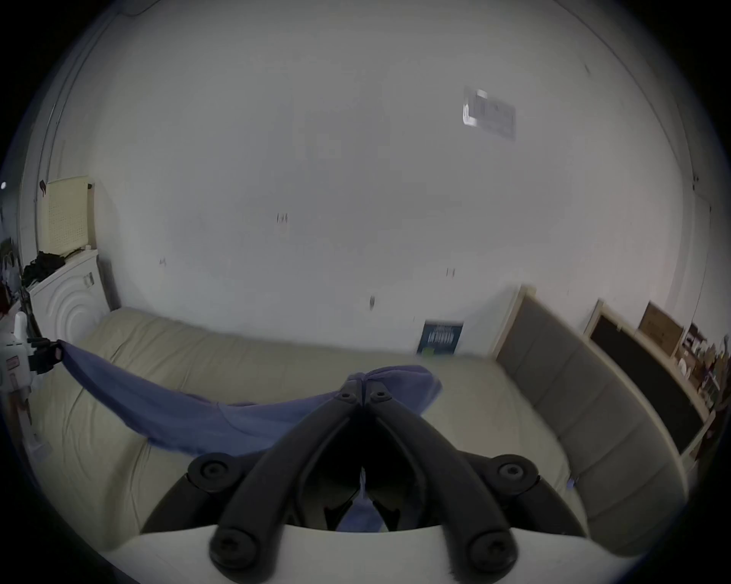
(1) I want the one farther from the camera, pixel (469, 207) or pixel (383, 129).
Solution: pixel (469, 207)
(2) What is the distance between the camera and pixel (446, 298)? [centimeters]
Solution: 80.4 cm
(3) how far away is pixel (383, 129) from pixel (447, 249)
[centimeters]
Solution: 46.4 cm
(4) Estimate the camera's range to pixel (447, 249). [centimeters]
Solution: 72.8 cm
